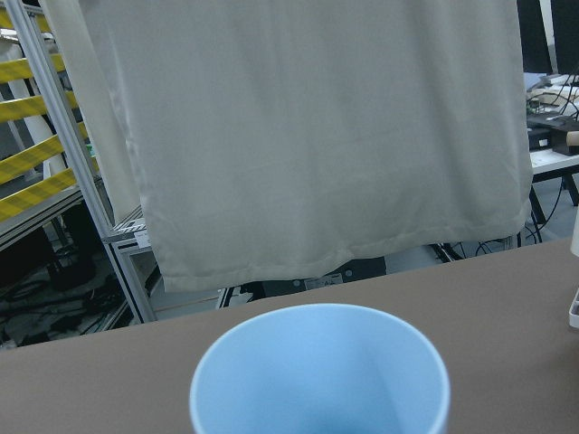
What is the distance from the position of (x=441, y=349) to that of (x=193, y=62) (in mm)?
912

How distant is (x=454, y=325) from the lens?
455 millimetres

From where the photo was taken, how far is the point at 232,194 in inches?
45.34

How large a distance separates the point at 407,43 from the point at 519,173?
44.6 cm

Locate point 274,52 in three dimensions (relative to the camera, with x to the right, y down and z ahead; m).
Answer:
(-0.038, -0.411, 1.038)

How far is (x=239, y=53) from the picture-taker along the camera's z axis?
104.7cm

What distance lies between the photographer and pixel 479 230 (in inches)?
45.10

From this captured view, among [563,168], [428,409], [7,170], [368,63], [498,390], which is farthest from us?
[7,170]

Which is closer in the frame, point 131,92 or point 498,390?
point 498,390

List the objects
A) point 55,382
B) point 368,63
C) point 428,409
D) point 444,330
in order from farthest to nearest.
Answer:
point 368,63
point 55,382
point 444,330
point 428,409

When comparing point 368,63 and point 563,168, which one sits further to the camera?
point 563,168

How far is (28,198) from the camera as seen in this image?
184.2 cm

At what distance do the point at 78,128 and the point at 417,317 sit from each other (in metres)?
1.109

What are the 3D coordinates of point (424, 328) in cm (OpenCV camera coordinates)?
(14.8, 12.0, 46.1)

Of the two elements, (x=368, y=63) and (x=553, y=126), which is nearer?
(x=368, y=63)

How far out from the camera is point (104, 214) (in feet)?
4.014

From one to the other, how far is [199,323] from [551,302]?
43.1cm

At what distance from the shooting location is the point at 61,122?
1124mm

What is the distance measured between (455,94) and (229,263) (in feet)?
2.452

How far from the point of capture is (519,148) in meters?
1.087

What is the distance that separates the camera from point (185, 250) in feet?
3.948

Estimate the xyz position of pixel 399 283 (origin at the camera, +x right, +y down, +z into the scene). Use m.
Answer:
(0.146, 0.085, 0.560)

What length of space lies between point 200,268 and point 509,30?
1.014 meters
